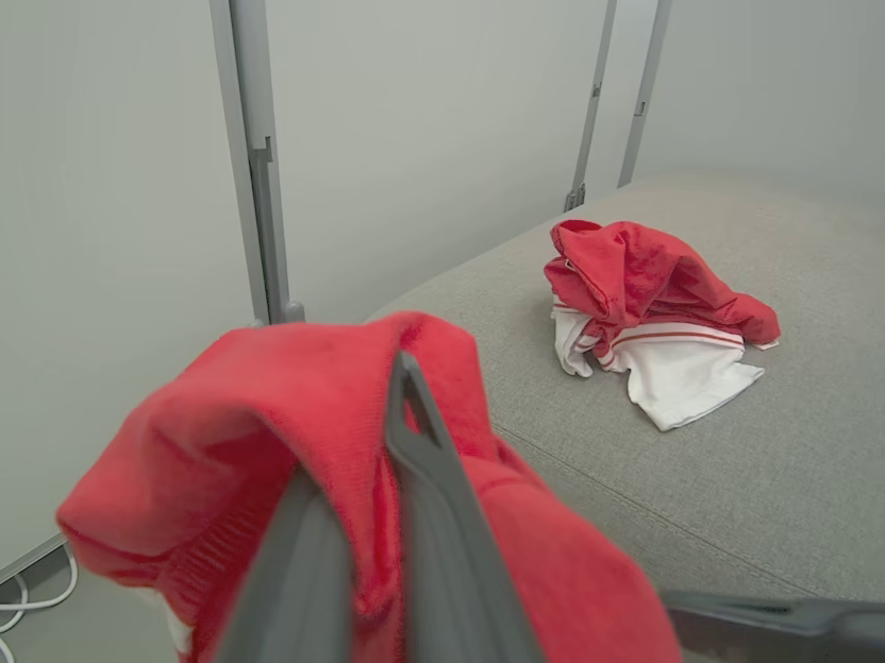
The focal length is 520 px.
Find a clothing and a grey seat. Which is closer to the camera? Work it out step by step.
Clothing: at (647, 309), depth ~ 47.8 cm
Grey seat: at (779, 500), depth ~ 35.6 cm
Comparison: 35.6 < 47.8
Closer to the camera: grey seat
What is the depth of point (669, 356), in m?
0.474
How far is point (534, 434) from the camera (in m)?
0.436
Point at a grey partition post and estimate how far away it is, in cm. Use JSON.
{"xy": [249, 89], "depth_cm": 65.6}
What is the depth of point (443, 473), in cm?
7.4
